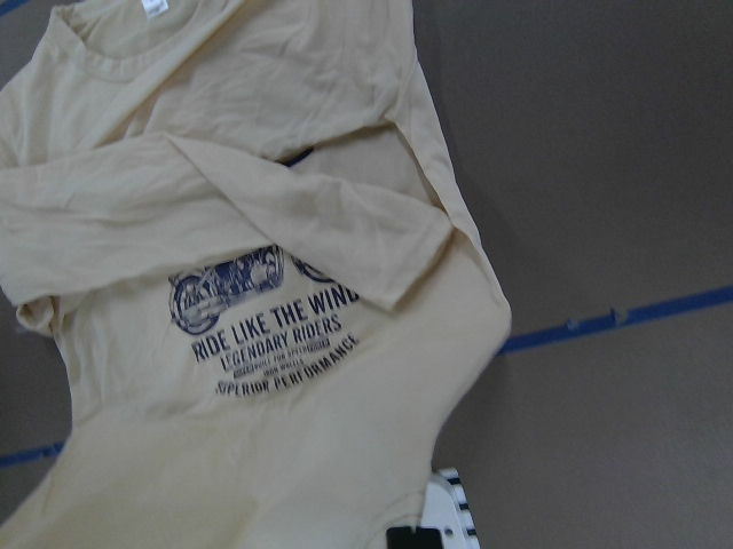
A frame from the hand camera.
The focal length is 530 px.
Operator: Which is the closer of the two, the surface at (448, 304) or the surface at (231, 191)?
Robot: Looks like the surface at (448, 304).
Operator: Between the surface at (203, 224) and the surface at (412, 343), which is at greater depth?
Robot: Looks like the surface at (203, 224).
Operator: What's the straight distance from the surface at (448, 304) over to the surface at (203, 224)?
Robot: ~0.207 meters
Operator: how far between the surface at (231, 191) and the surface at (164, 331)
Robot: Straight line: 0.128 meters.
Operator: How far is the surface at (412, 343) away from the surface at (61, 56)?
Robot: Somewhere around 0.393 meters.
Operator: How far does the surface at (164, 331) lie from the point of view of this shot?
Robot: 0.433 meters from the camera.
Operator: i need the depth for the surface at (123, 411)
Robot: Maybe 0.437 meters.
